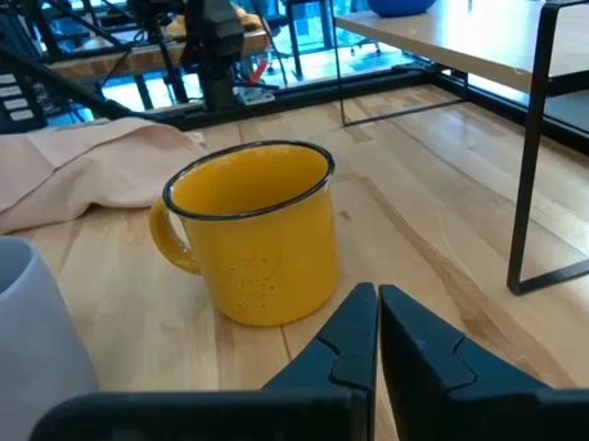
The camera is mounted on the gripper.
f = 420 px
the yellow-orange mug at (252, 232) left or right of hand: left
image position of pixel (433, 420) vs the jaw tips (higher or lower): lower
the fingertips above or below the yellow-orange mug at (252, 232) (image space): below
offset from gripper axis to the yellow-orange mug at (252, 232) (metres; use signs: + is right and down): (-0.066, 0.029)
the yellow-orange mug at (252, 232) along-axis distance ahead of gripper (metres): 0.130
